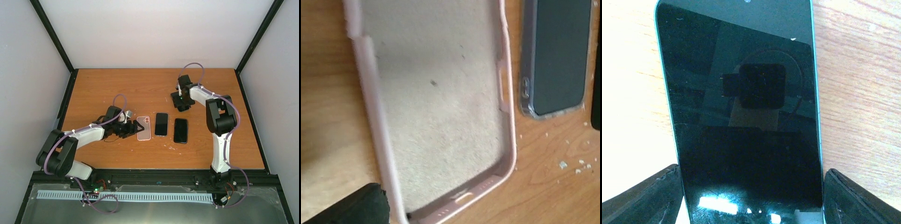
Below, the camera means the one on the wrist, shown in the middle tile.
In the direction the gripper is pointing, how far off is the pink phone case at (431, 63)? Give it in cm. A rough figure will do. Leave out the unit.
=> 6
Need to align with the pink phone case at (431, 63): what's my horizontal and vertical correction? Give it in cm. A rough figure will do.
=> 3 to the left, then 3 up
